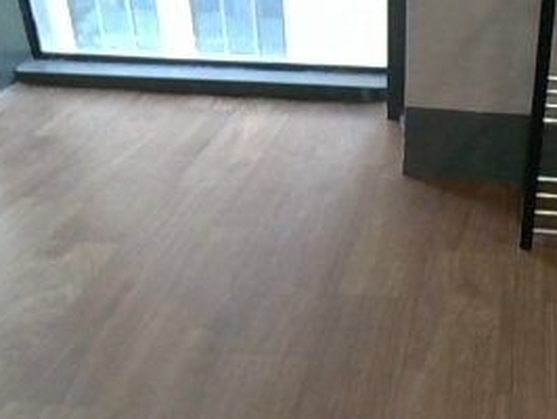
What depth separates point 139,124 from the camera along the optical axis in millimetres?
1648

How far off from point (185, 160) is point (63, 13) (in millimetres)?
734

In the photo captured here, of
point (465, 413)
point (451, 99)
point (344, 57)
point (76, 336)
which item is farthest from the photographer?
point (344, 57)

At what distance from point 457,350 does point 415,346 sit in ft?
0.157

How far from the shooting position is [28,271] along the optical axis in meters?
1.184

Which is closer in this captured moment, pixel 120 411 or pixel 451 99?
pixel 120 411

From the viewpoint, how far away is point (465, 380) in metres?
0.868

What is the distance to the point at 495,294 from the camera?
39.86 inches

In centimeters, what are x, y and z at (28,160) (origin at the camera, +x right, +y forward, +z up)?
(-41.9, 153.4, 7.9)

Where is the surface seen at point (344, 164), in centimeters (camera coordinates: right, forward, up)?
(11.1, 140.4, 7.3)

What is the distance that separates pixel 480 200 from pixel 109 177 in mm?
606

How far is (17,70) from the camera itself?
193.5cm

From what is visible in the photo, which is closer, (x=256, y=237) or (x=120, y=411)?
(x=120, y=411)

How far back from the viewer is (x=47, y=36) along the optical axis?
2035 mm

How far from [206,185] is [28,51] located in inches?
30.41

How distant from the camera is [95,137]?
1.610 meters

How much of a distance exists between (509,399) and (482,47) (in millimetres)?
590

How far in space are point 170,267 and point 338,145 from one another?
446 mm

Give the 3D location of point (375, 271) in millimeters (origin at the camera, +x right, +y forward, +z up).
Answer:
(128, 1091, -81)

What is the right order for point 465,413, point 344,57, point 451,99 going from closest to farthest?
1. point 465,413
2. point 451,99
3. point 344,57

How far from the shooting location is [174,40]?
1985 mm

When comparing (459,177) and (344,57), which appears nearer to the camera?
(459,177)

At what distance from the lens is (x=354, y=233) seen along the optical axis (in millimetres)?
1192
